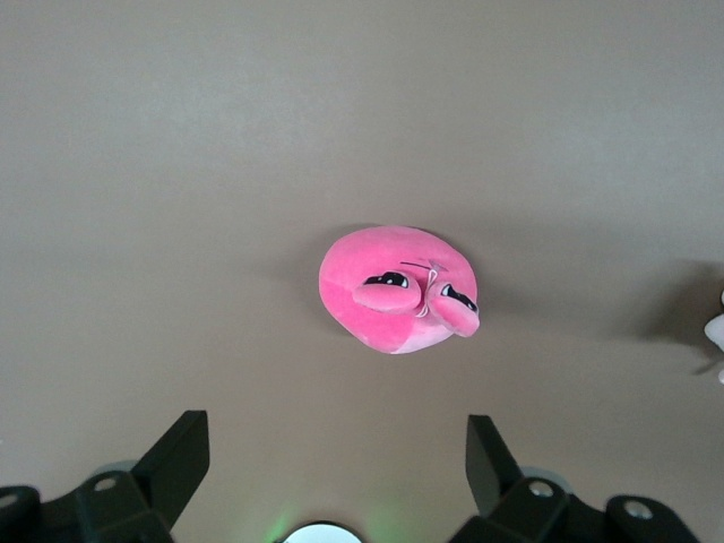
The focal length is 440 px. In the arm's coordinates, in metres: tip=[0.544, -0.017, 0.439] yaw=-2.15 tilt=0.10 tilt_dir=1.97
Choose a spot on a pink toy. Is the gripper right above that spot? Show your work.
Pink toy: pixel (398, 287)
Spot straight below the gripper: (369, 297)
Offset right in the image ~ 0.027 m
Offset up in the image ~ 0.009 m
Image right, in the arm's axes = (cos(yaw), sin(yaw)) = (cos(-2.15), sin(-2.15)) = (-0.547, -0.837)
Image up, in the arm's axes = (-sin(yaw), cos(yaw)) = (0.837, -0.547)
Move = offset right * image right + offset up * image up = 0.027 * (-0.547, -0.837) + 0.009 * (0.837, -0.547) = (-0.007, -0.028) m
New position = tip + move = (0.544, -0.017) + (-0.007, -0.028) = (0.537, -0.045) m
Length of the move = sqrt((-0.007)**2 + (-0.028)**2) = 0.029 m
Lined up (within 0.02 m)? 0.029 >= 0.02, so no
